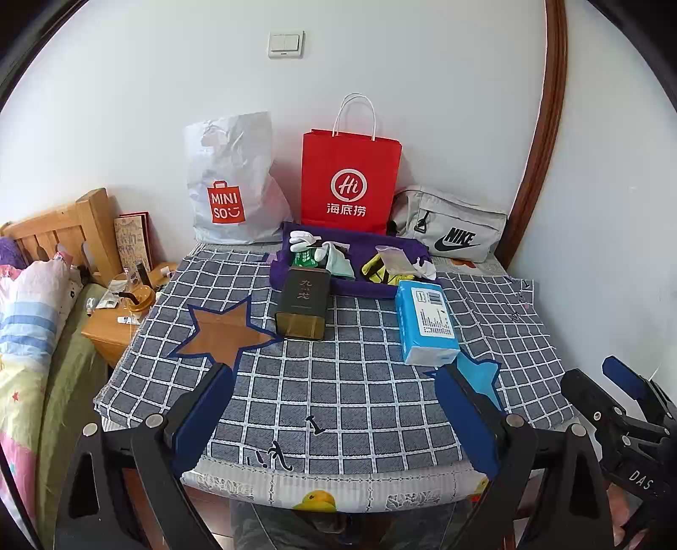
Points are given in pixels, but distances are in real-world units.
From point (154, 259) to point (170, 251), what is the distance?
0.274ft

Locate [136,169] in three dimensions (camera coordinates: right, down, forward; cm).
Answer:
(-64.5, -40.6, 59.0)

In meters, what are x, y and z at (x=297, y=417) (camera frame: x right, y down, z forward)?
(-0.050, 0.168, 0.325)

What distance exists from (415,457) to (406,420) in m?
0.061

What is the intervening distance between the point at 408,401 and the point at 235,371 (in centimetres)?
26.6

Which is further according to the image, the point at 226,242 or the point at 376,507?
the point at 226,242

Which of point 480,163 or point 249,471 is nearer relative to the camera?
point 249,471

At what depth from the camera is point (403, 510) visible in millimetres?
253

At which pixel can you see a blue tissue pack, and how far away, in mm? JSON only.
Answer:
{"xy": [425, 322], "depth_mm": 409}

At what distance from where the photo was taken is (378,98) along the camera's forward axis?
0.528 m

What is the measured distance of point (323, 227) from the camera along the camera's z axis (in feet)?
2.139

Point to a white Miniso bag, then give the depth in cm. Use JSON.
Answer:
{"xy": [231, 186], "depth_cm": 48.1}

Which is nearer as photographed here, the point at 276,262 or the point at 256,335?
the point at 256,335

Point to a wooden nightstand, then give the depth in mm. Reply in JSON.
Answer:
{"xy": [119, 322], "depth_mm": 572}

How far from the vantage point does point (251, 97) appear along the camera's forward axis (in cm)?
50.8

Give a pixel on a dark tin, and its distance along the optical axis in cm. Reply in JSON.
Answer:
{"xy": [303, 309], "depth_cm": 39.7}

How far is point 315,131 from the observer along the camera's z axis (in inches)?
22.50

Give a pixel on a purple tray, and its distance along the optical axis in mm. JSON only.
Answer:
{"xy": [360, 250], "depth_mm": 641}

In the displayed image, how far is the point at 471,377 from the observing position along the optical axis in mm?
394

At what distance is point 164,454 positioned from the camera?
5.3 centimetres

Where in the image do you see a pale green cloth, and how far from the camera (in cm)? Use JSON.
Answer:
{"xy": [341, 265], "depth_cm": 54.5}

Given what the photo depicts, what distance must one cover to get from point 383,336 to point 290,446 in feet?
0.810

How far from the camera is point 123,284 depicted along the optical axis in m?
0.638
